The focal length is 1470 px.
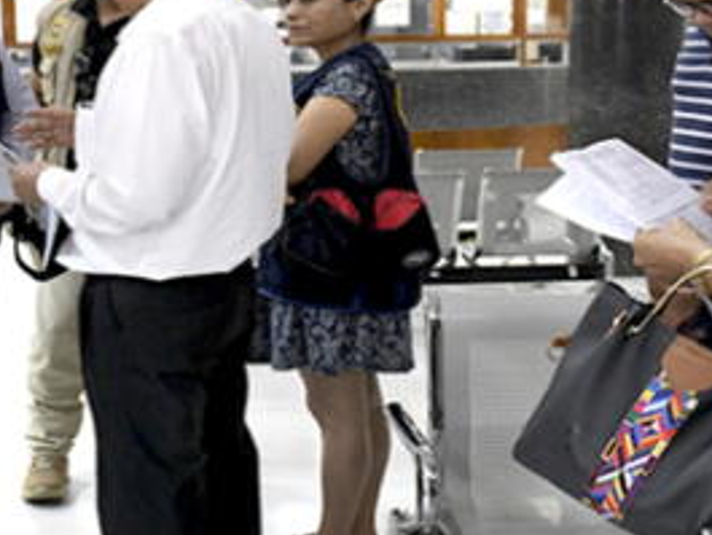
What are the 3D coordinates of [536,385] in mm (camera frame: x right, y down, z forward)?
(337, 222, 2792)

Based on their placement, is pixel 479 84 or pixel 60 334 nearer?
pixel 60 334

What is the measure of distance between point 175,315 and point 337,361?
2.46ft

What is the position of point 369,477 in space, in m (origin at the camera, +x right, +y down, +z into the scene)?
(0.03, 0.49, 3.41)

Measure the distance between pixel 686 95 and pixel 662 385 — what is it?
1.62 metres

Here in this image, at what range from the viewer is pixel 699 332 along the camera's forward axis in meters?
1.81

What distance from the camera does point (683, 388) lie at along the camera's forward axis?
1.57 meters

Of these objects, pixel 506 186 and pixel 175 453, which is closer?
pixel 175 453

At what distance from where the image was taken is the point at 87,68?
375cm

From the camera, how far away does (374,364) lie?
317 cm

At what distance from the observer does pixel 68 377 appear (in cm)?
417

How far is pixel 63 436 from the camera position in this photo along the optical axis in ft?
13.7

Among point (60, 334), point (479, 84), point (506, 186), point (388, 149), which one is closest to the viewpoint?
point (388, 149)

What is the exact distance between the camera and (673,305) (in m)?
1.76

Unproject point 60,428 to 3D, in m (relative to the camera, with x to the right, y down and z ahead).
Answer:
(-0.85, 0.46, 4.16)

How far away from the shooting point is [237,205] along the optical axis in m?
2.46

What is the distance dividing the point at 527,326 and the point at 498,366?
3.7 inches

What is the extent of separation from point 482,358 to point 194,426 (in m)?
0.57

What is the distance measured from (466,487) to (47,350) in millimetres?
1764

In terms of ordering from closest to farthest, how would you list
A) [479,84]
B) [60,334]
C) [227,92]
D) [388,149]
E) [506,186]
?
[227,92] → [388,149] → [60,334] → [506,186] → [479,84]

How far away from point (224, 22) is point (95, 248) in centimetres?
44

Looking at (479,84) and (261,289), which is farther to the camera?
(479,84)

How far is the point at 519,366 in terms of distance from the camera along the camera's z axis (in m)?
2.78
